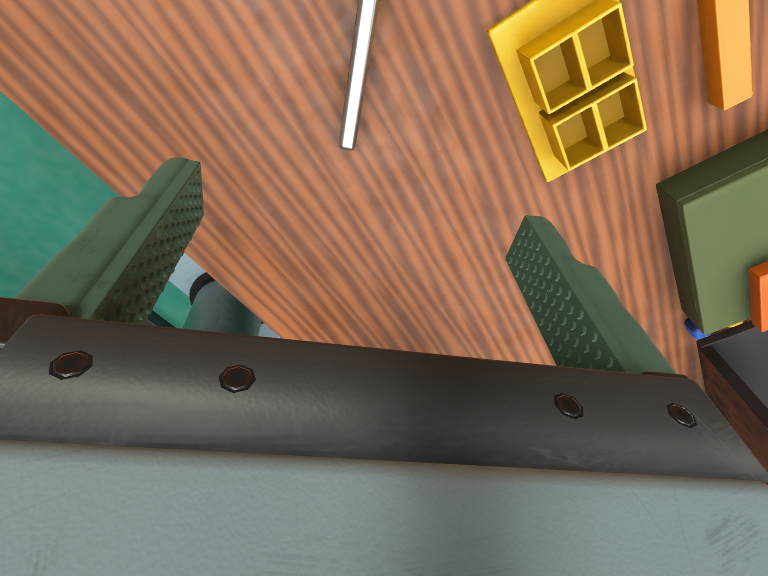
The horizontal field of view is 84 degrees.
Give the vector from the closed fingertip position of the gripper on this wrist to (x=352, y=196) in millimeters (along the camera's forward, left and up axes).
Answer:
(295, 27, 70)

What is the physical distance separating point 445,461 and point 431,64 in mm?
384

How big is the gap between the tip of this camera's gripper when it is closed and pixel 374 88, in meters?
0.275

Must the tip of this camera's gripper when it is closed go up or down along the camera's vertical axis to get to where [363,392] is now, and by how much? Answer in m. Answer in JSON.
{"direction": "down", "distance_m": 0.041}

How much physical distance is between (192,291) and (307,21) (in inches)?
31.92

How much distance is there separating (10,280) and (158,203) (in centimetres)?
176.1

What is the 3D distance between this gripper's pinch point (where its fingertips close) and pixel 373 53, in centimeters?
27.4

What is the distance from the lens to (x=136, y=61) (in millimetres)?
356

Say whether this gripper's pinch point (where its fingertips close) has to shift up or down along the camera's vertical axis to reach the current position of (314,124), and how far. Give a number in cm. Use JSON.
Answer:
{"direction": "up", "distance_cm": 12.6}

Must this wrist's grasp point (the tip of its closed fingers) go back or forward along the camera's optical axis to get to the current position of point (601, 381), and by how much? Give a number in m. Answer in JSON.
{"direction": "back", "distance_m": 0.077}

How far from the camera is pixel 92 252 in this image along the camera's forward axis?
0.091m

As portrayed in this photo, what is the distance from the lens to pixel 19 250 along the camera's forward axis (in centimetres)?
134.7

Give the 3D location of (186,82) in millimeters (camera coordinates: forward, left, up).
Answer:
(368, 171, 177)

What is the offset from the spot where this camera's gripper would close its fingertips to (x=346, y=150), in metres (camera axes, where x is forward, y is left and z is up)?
(0.263, 0.031, 0.108)

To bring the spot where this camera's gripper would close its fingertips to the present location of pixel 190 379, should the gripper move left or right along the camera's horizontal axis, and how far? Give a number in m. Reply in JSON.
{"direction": "left", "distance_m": 0.020}

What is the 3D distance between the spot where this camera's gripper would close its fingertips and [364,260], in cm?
34.7

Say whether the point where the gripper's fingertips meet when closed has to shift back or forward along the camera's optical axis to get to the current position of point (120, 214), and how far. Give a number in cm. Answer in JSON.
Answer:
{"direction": "back", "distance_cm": 4.7}

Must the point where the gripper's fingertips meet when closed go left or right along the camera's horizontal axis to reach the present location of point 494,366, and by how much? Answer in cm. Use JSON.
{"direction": "right", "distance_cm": 2.4}

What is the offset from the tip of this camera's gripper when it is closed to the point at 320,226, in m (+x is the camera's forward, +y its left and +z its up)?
(0.315, 0.064, 0.041)

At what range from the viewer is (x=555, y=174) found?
434 mm
